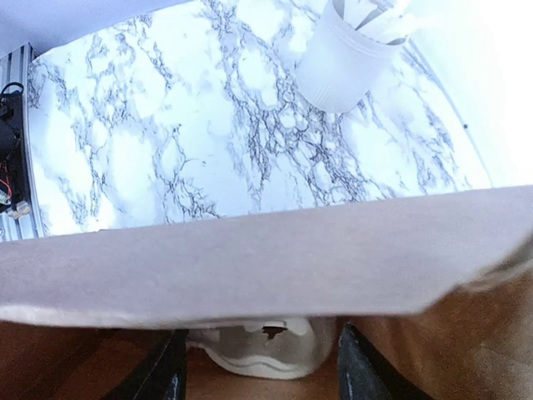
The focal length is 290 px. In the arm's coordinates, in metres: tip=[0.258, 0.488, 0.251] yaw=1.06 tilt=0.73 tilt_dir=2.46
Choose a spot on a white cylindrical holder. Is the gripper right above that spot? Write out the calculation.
White cylindrical holder: at (341, 64)
Where the gripper would land: (231, 295)
Error right in the picture ≈ 0.118 m
Error up in the picture ≈ 0.254 m
Picture right, in the arm's axes = (cos(yaw), sin(yaw)) = (cos(1.06), sin(1.06)) = (0.489, 0.872)
Picture up, in the arm's axes = (-sin(yaw), cos(yaw)) = (-0.872, 0.489)
Move = error right × picture right + error up × picture up = 0.118 × (0.489, 0.872) + 0.254 × (-0.872, 0.489) = (-0.164, 0.227) m
New position = tip + move = (0.258, 0.488) + (-0.164, 0.227) = (0.094, 0.715) m
Distance to move = √((-0.164)² + 0.227²) = 0.280 m
Lined up (within 0.02 m)? 0.280 ≥ 0.02, so no
